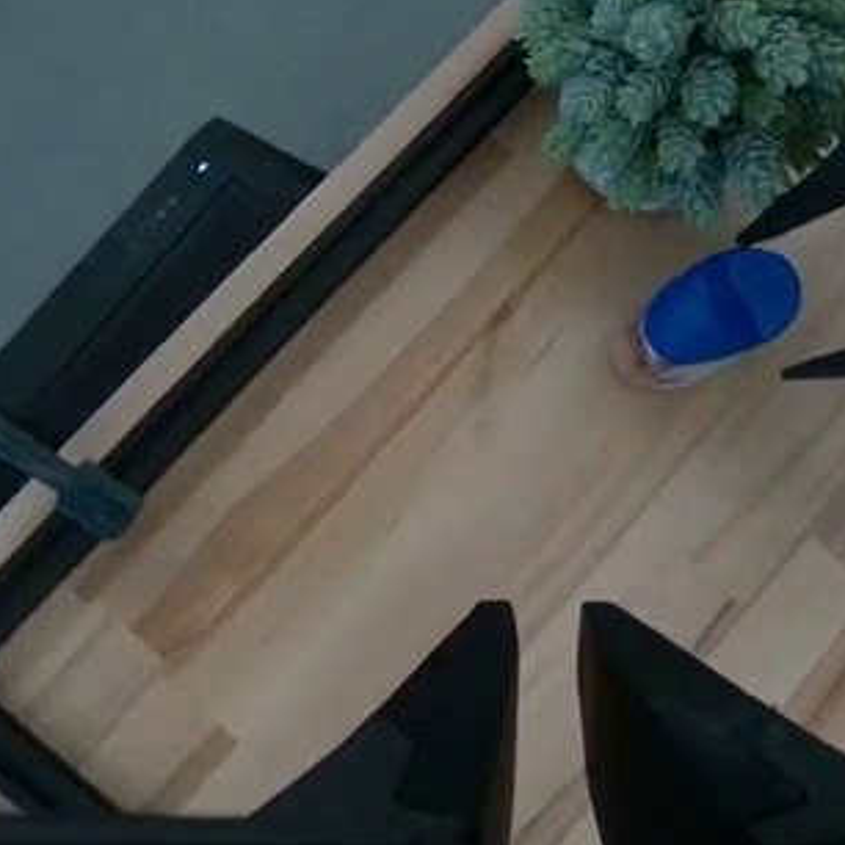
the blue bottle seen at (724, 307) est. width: 0.04 m
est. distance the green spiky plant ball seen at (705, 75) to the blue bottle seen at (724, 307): 0.09 m
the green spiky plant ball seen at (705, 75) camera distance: 0.33 m
